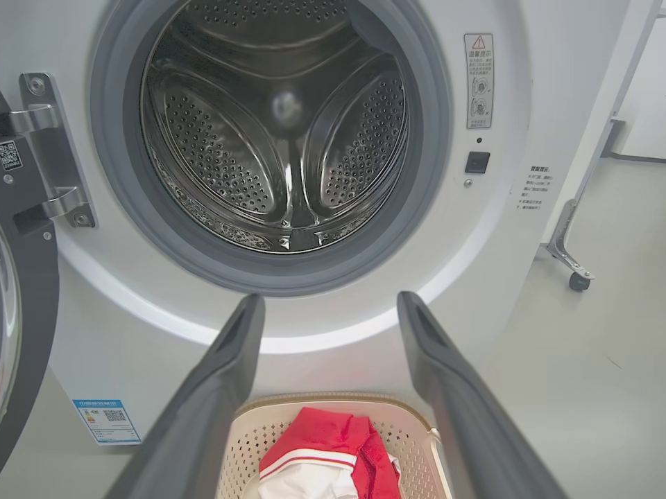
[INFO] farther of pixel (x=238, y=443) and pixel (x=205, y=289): pixel (x=238, y=443)
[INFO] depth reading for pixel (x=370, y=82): 0.339m
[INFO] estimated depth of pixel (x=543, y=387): 0.681m
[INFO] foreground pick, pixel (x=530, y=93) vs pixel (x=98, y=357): pixel (x=530, y=93)
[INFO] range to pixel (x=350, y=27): 0.328m
